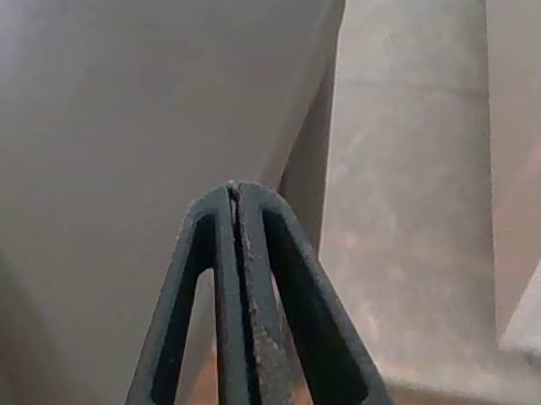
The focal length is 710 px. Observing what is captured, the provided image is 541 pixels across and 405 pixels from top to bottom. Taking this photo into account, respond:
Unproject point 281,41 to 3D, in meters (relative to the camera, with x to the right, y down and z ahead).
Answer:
(0.005, -0.094, 0.419)

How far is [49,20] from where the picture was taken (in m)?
0.426

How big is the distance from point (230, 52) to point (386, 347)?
0.625m

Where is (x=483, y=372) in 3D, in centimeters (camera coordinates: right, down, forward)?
(26.5, 21.5, 92.0)

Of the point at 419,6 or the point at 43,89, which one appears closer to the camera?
the point at 43,89

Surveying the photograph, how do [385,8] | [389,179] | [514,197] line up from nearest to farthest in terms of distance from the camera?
1. [514,197]
2. [389,179]
3. [385,8]

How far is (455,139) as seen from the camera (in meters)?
1.215

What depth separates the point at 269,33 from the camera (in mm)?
423

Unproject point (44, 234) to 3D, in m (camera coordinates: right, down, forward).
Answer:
(-0.103, 0.015, 0.313)

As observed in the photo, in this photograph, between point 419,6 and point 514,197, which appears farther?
point 419,6

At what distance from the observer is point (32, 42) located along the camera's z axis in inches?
16.20

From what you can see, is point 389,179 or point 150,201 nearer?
point 150,201

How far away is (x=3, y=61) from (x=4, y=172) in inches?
3.60

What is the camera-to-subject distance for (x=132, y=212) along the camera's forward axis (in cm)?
32.3

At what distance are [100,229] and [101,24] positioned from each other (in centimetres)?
16.2

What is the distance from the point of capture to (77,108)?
0.371 metres

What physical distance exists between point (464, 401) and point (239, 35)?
0.638m

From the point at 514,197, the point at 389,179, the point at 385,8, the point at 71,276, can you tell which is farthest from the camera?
the point at 385,8

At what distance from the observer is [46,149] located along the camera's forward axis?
0.350 meters

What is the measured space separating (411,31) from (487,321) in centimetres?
66.5

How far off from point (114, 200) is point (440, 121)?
989 millimetres

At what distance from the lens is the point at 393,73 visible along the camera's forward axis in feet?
4.374

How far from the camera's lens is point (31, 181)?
335 mm
